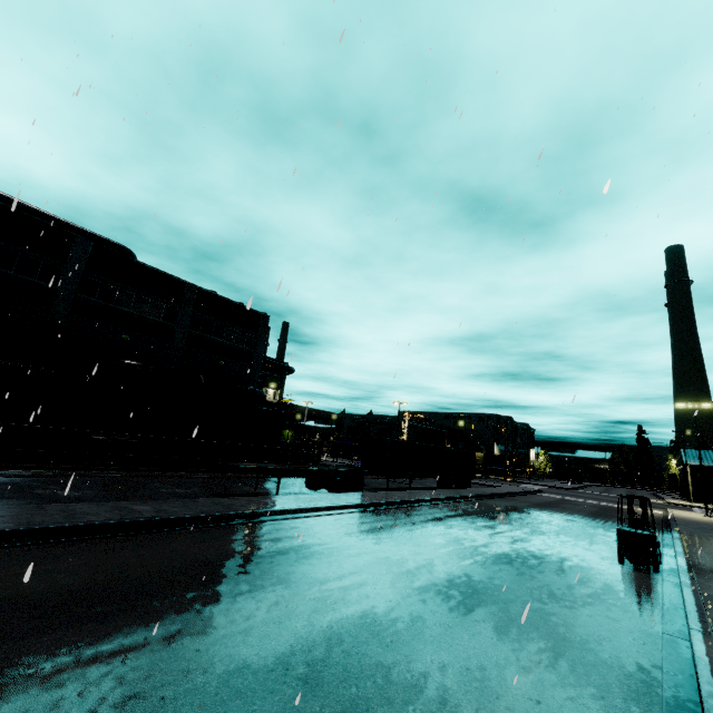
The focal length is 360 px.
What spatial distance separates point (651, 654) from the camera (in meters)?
6.04

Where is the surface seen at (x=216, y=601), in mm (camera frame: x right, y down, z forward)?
(-2447, 4279, 6238)

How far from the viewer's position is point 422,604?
705cm

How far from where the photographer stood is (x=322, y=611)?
248 inches

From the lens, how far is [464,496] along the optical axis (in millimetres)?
25844

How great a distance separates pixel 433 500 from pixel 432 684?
1886 centimetres

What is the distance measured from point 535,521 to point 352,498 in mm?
9995

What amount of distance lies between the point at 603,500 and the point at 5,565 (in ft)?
163

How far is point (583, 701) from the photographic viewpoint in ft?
15.1

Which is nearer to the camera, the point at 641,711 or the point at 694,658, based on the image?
the point at 641,711

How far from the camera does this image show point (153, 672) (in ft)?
14.0

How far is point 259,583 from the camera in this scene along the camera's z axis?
23.6 ft

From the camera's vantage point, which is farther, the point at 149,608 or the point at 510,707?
the point at 149,608

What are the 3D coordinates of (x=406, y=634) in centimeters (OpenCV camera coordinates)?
(81, 453, 581)

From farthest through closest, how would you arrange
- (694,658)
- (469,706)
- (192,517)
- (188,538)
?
(192,517) → (188,538) → (694,658) → (469,706)

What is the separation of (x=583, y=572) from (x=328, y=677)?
962 centimetres

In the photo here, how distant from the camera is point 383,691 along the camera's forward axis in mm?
4379

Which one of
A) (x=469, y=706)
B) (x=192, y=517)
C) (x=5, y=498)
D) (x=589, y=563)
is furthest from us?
(x=5, y=498)

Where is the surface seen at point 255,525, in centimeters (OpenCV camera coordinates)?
(-335, 561, 1184)

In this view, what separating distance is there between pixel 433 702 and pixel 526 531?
1402 cm

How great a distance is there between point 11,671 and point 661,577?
600 inches

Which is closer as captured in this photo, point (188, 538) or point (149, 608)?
point (149, 608)

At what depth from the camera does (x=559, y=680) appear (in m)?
5.02
